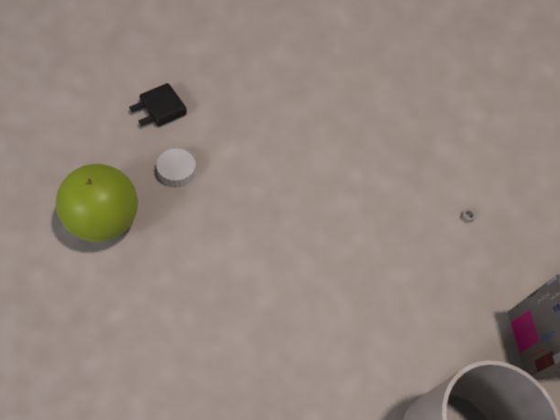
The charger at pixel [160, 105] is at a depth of 62.4 cm.
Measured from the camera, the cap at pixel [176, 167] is 58.7 cm away.
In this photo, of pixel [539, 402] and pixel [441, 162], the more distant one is pixel [441, 162].
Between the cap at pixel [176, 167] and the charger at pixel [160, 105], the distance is 8.4 cm.
